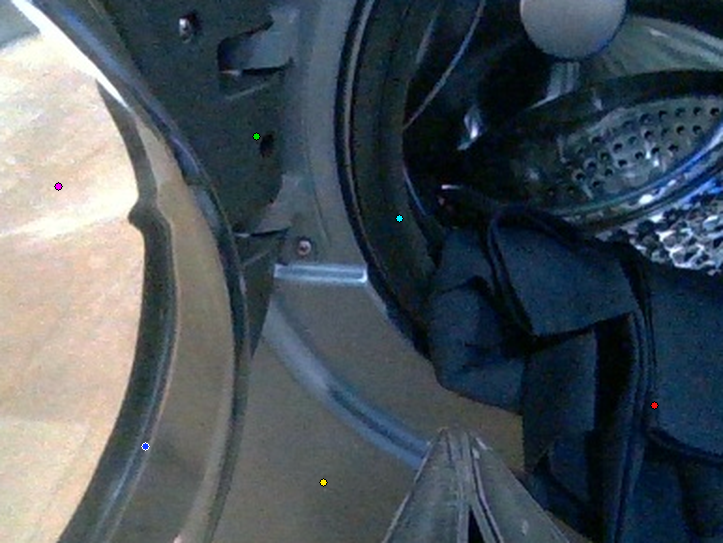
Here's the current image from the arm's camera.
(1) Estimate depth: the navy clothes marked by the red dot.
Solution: 40.5 cm.
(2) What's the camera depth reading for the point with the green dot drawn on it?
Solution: 34.7 cm.
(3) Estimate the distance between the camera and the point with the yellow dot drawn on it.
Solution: 52.1 cm.
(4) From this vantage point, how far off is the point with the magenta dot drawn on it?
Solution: 23.4 cm.
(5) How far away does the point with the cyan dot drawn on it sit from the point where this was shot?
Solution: 43.1 cm.
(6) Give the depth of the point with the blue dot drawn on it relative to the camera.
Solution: 30.6 cm.
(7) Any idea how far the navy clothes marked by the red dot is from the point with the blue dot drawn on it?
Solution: 27.0 cm.
